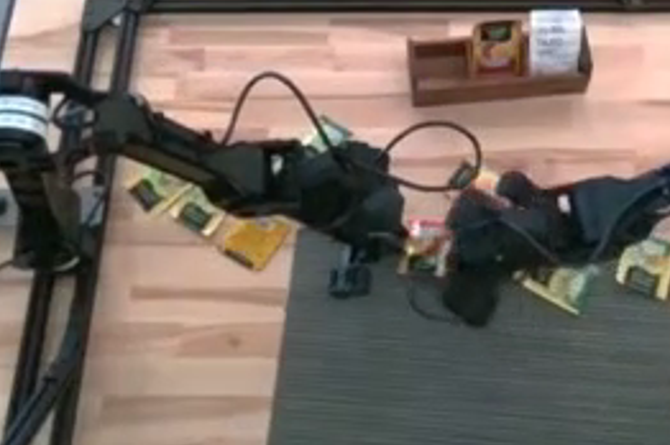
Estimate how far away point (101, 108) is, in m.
0.727
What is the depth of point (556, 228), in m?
0.816
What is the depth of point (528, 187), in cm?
98.0
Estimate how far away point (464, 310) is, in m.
0.900
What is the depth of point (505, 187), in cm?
97.0
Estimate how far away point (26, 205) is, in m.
0.838
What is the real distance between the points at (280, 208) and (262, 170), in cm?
4.5
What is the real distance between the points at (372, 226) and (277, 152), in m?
0.137
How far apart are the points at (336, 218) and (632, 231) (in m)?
0.333
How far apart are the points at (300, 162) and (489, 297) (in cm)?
26.1
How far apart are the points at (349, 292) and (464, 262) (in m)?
0.137
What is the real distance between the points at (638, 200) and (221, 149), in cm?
41.5
